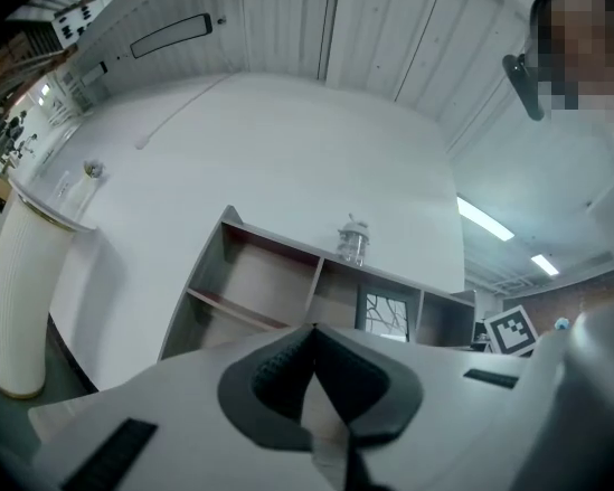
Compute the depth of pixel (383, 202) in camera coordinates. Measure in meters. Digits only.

0.610

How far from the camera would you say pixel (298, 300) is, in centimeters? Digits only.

48.0

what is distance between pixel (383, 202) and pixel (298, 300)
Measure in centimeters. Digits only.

47.5

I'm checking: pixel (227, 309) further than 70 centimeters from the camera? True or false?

False

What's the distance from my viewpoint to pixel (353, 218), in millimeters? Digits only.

579

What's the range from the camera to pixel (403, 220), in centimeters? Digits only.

59.1

